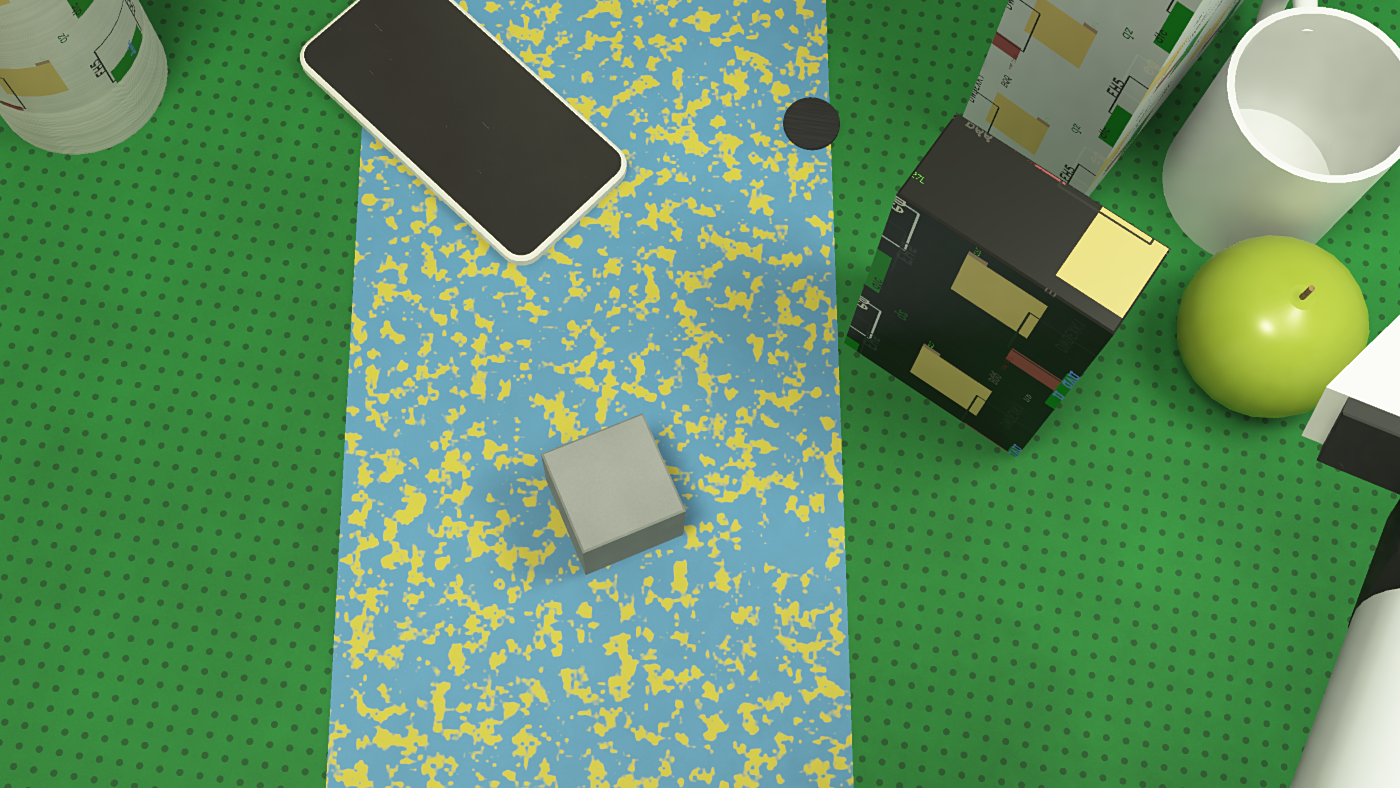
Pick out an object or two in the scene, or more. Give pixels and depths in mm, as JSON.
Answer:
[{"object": "coin", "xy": [811, 123], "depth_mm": 770}, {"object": "phone", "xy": [466, 120], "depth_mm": 758}]

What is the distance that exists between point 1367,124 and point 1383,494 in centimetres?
15.7

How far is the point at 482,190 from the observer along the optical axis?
748 millimetres

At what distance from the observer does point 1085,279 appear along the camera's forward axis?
1.919 feet

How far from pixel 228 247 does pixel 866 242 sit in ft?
0.91

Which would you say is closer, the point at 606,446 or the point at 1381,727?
the point at 1381,727

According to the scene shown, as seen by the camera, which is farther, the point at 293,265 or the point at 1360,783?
the point at 293,265

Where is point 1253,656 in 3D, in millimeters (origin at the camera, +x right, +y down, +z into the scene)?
(227, 108, 708)

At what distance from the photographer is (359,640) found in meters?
0.70

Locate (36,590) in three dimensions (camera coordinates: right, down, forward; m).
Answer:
(-0.269, 0.080, 0.698)

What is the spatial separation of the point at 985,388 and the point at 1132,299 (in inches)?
4.43

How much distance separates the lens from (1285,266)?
27.04 inches

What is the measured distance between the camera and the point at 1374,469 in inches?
17.47

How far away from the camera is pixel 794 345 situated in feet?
2.43

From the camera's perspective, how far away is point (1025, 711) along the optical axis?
69.8 cm

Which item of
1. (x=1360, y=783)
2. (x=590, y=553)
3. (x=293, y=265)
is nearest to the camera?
(x=1360, y=783)

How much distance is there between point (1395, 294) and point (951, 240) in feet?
0.90

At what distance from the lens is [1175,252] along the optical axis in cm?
76.1
